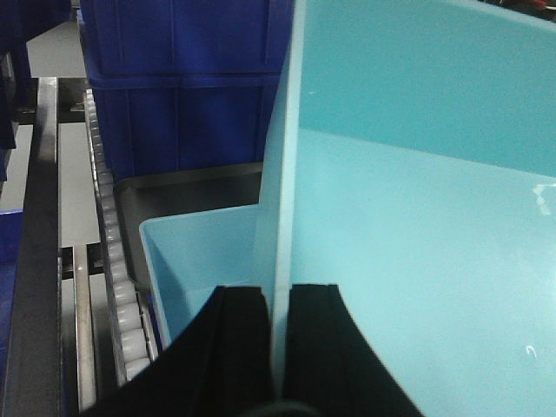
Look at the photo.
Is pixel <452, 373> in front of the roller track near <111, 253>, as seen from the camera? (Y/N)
Y
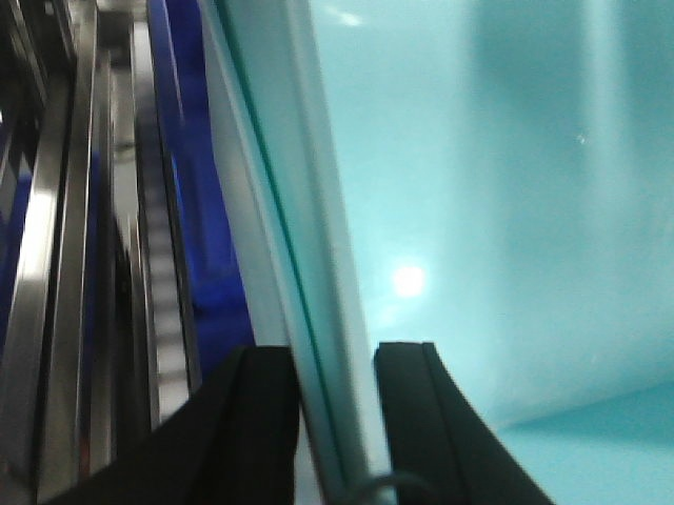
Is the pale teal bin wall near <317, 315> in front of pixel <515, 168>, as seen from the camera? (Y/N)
Y
